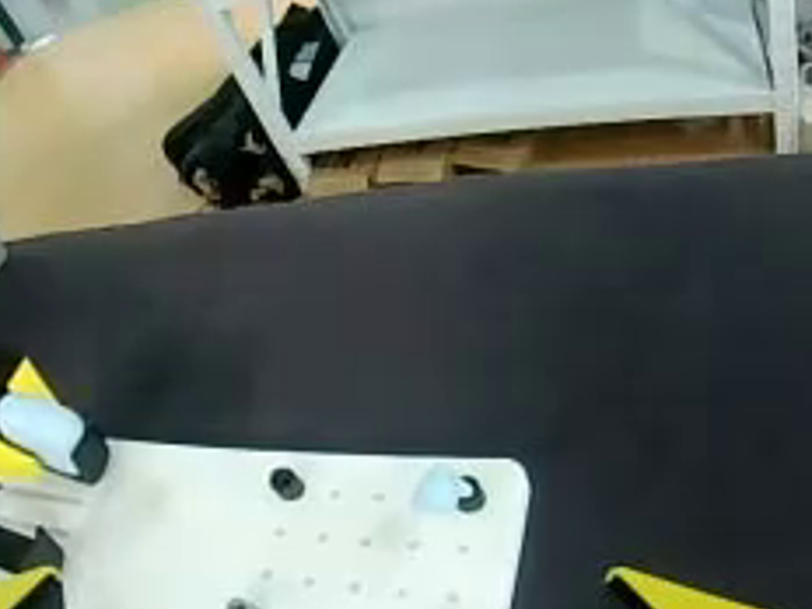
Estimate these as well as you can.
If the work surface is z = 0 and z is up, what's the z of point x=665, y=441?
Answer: 0.0 centimetres
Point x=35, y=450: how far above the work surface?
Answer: 4.3 centimetres
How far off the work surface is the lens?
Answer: 26.0 centimetres
